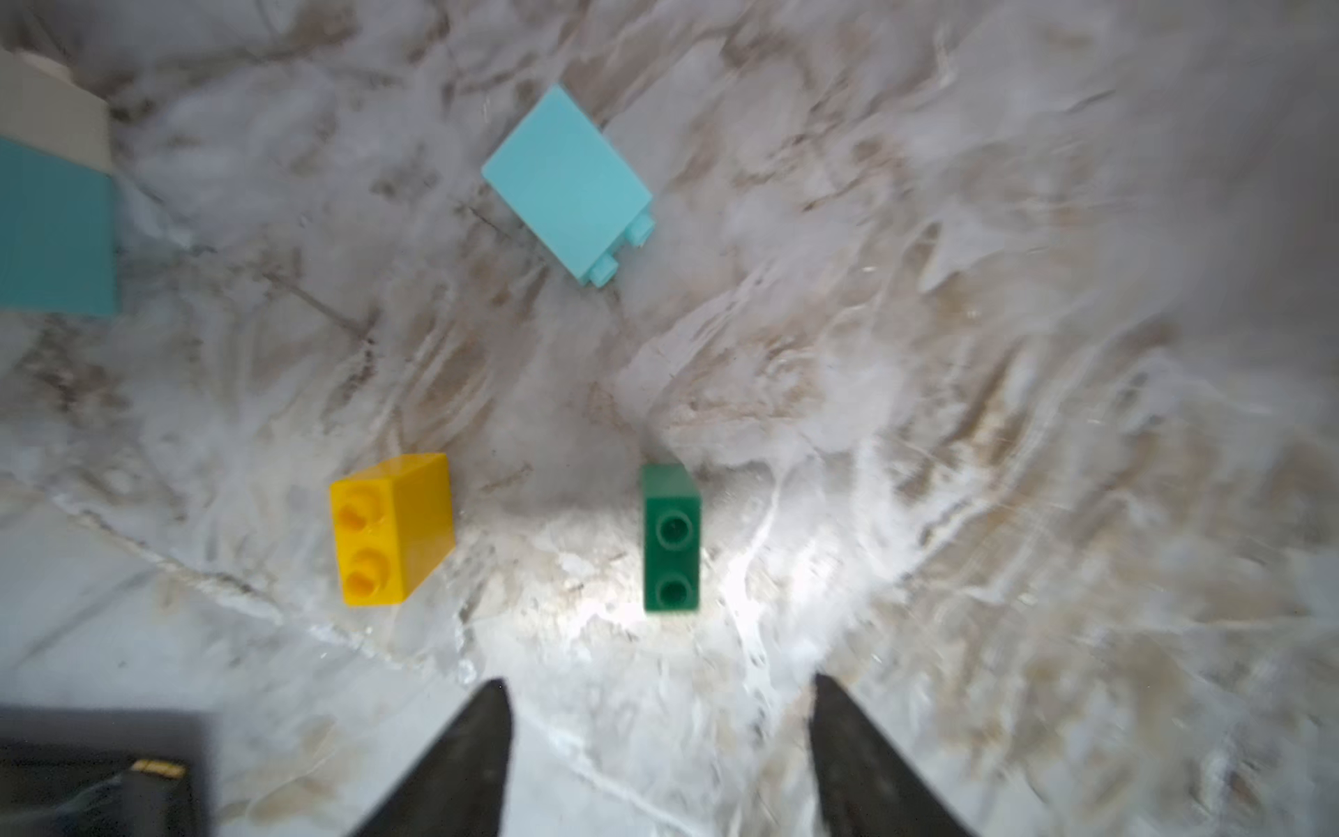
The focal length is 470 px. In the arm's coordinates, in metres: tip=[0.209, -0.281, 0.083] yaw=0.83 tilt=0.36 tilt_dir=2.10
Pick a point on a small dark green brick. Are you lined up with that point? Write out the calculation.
Small dark green brick: at (673, 540)
Where the gripper would land: (649, 614)
Error right in the image ≈ 0.007 m
Error up in the image ≈ 0.021 m
Image right, in the arm's axes = (cos(yaw), sin(yaw)) = (cos(0.83), sin(0.83)) = (0.675, 0.738)
Image up, in the arm's axes = (-sin(yaw), cos(yaw)) = (-0.738, 0.675)
Move = error right * image right + error up * image up = 0.007 * (0.675, 0.738) + 0.021 * (-0.738, 0.675) = (-0.011, 0.019) m
Goal = tip + move = (0.209, -0.281) + (-0.011, 0.019) = (0.198, -0.262) m
Distance to move = sqrt((-0.011)^2 + 0.019^2) = 0.022 m
Lined up (within 0.02 m)? 0.022 >= 0.02, so no
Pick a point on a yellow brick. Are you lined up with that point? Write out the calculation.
Yellow brick: at (391, 530)
Where the gripper would land: (649, 614)
Error right in the image ≈ -0.068 m
Error up in the image ≈ 0.024 m
Image right, in the arm's axes = (cos(yaw), sin(yaw)) = (cos(0.83), sin(0.83)) = (0.675, 0.738)
Image up, in the arm's axes = (-sin(yaw), cos(yaw)) = (-0.738, 0.675)
Move = error right * image right + error up * image up = -0.068 * (0.675, 0.738) + 0.024 * (-0.738, 0.675) = (-0.064, -0.034) m
Goal = tip + move = (0.209, -0.281) + (-0.064, -0.034) = (0.145, -0.315) m
Distance to move = sqrt((-0.064)^2 + (-0.034)^2) = 0.072 m
Lined up (within 0.02 m)? 0.072 >= 0.02, so no
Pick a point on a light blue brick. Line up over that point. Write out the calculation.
Light blue brick: at (564, 181)
Where the gripper would land: (649, 614)
Error right in the image ≈ -0.022 m
Error up in the image ≈ 0.116 m
Image right, in the arm's axes = (cos(yaw), sin(yaw)) = (cos(0.83), sin(0.83)) = (0.675, 0.738)
Image up, in the arm's axes = (-sin(yaw), cos(yaw)) = (-0.738, 0.675)
Move = error right * image right + error up * image up = -0.022 * (0.675, 0.738) + 0.116 * (-0.738, 0.675) = (-0.100, 0.062) m
Goal = tip + move = (0.209, -0.281) + (-0.100, 0.062) = (0.109, -0.219) m
Distance to move = sqrt((-0.100)^2 + 0.062^2) = 0.118 m
Lined up to begin with (within 0.02 m)? 0.118 >= 0.02, so no
